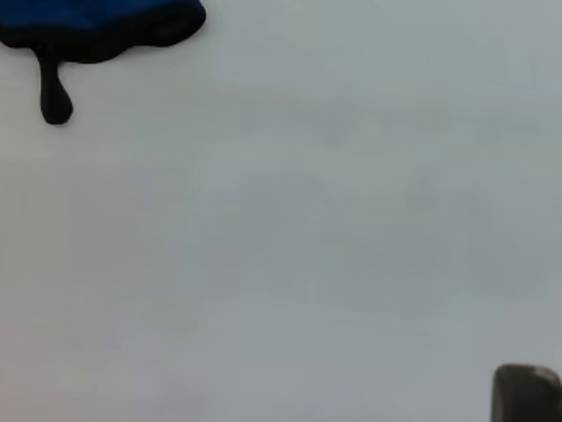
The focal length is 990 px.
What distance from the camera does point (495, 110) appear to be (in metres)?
0.545

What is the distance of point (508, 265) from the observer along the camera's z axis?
0.504 meters

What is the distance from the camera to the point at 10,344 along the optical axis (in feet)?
1.580

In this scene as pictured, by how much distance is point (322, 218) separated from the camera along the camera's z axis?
1.685ft

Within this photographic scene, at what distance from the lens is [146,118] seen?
21.18 inches

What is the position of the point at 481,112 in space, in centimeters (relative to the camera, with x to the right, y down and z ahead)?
(11.1, -5.5, 54.4)

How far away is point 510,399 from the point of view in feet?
0.374

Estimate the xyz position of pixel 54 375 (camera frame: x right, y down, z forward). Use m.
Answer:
(-0.105, 0.076, 0.475)

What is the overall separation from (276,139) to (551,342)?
0.578 feet

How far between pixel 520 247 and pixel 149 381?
197 millimetres

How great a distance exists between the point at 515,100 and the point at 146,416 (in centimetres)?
26.0

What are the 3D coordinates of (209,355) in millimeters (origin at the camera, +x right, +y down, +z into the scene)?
(-34, 69, 481)

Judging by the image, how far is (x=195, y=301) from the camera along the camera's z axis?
49.3 centimetres

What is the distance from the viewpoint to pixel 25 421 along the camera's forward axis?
46.6 cm

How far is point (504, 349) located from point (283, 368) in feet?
0.354

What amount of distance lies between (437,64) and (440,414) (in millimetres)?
200

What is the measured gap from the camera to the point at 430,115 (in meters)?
0.543

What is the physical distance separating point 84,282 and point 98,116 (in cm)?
9.5
